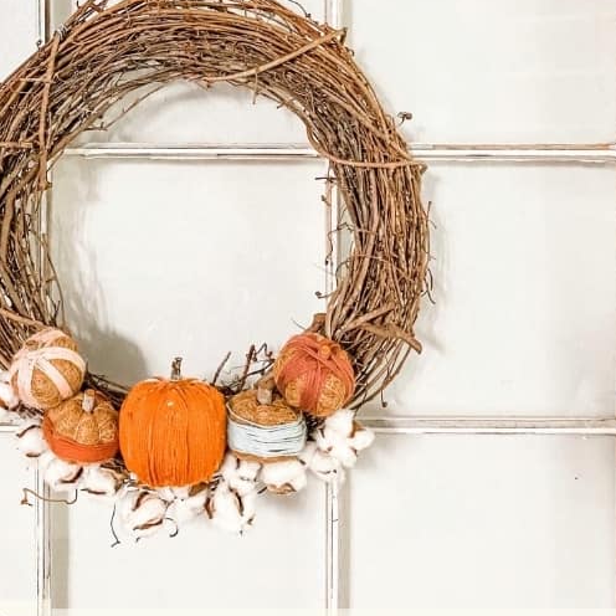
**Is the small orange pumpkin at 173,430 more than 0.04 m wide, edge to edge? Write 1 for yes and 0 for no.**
1

